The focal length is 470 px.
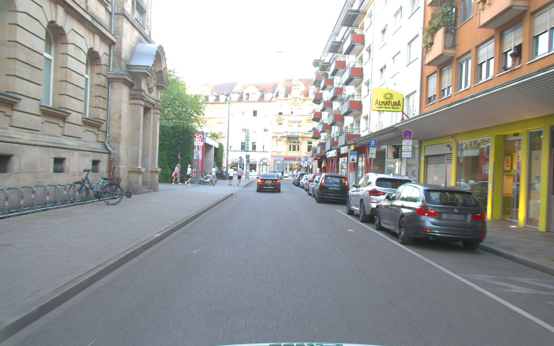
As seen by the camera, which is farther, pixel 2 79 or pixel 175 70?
pixel 175 70

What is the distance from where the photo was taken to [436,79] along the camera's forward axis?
22854 mm

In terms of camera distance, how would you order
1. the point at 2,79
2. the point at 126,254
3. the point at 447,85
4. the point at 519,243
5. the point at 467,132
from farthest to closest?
the point at 447,85 → the point at 467,132 → the point at 2,79 → the point at 519,243 → the point at 126,254

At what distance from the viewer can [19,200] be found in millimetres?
13157

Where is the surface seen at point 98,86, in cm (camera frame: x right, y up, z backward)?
(-788, 345, -2002)

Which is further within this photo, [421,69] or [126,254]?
[421,69]

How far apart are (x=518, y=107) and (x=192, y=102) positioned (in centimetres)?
5314

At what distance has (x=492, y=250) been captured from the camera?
10788 mm

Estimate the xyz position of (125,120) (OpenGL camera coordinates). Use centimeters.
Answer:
(-717, 220, -2143)

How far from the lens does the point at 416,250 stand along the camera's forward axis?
10137 mm

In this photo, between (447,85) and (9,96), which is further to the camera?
(447,85)

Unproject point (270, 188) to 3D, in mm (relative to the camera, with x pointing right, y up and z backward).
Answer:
(-775, -1239, -33849)

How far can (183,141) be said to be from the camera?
1700 inches

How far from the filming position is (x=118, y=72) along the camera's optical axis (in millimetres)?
20917

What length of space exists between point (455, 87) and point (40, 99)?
16.5m

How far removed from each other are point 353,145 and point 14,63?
98.1ft

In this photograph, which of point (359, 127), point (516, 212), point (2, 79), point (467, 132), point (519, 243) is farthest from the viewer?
point (359, 127)

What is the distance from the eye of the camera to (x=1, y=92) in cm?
1317

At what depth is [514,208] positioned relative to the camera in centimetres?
1632

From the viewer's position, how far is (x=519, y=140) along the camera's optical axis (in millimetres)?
15885

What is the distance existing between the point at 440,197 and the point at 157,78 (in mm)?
18981

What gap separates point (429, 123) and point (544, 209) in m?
7.46

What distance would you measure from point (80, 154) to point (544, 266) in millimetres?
15337
